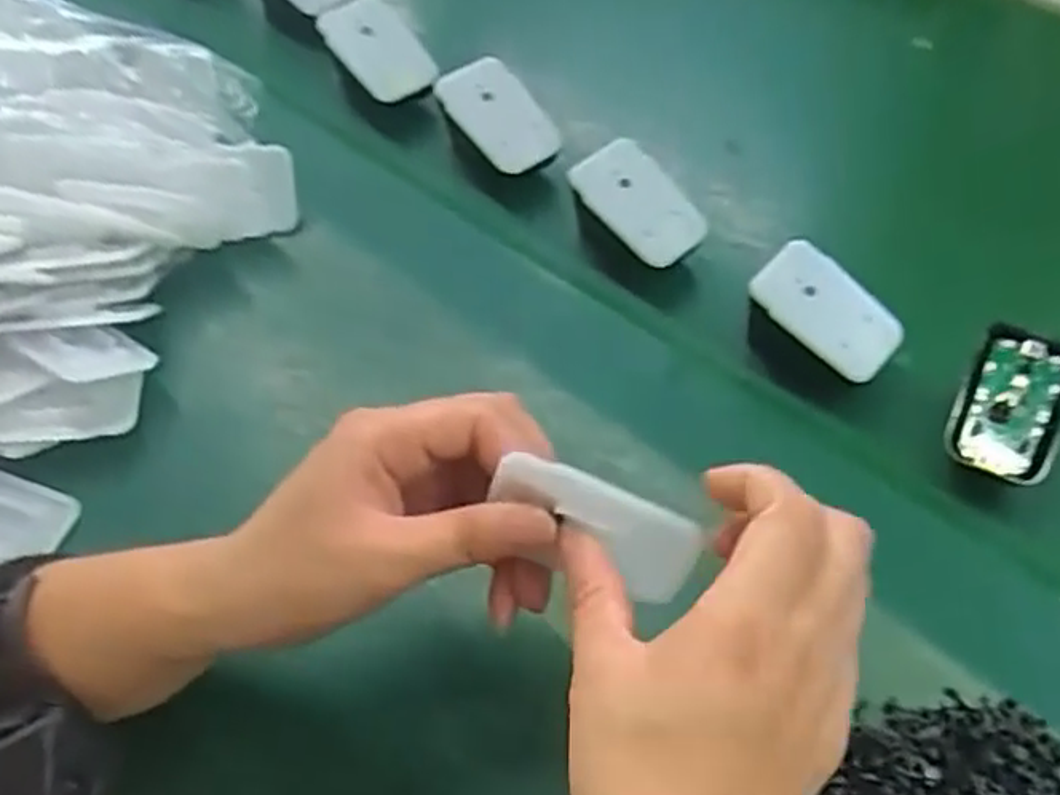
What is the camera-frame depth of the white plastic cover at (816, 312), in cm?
44.8
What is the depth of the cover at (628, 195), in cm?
49.2
